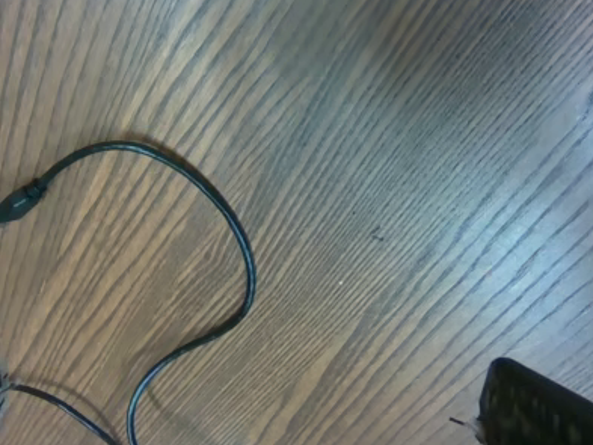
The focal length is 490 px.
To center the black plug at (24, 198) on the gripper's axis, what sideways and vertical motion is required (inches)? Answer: It's 5.0 inches left and 1.6 inches down in the gripper's frame.
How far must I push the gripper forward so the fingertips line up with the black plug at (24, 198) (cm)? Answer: Something like 18.0 centimetres.
